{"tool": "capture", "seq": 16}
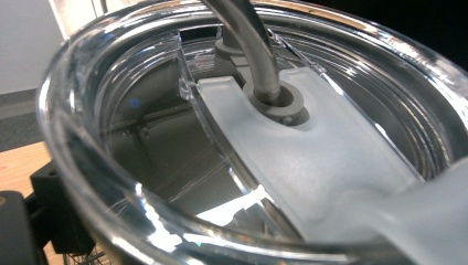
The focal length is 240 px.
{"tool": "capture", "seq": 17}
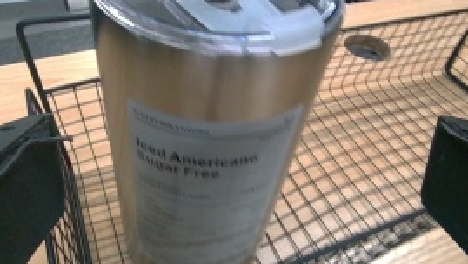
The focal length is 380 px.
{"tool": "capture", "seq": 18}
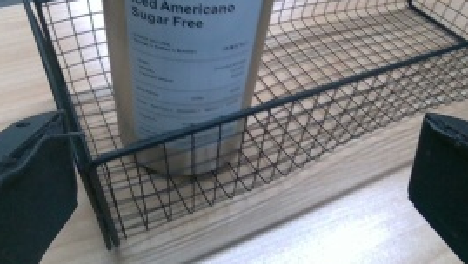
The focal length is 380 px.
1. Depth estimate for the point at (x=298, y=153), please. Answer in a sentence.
Judging by eye, the point at (x=298, y=153) is 26.0 centimetres from the camera.
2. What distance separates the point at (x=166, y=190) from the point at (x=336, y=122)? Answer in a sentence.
The segment joining the point at (x=166, y=190) and the point at (x=336, y=122) has a length of 13.5 centimetres.
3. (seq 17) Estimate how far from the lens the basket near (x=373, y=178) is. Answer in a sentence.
The camera is separated from the basket near (x=373, y=178) by 28.1 centimetres.
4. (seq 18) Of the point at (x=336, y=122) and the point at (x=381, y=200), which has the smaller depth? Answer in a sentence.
Weighing the point at (x=336, y=122) against the point at (x=381, y=200) for camera distance, the nearer is the point at (x=381, y=200).
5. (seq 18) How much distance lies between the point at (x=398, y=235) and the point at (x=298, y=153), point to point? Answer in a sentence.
The 3D distance between the point at (x=398, y=235) and the point at (x=298, y=153) comes to 7.9 centimetres.
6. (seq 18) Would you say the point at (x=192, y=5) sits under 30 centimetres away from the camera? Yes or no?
yes
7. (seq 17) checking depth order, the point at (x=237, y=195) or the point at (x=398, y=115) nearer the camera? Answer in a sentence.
Between the point at (x=398, y=115) and the point at (x=237, y=195), the nearer to the camera turns out to be the point at (x=237, y=195).
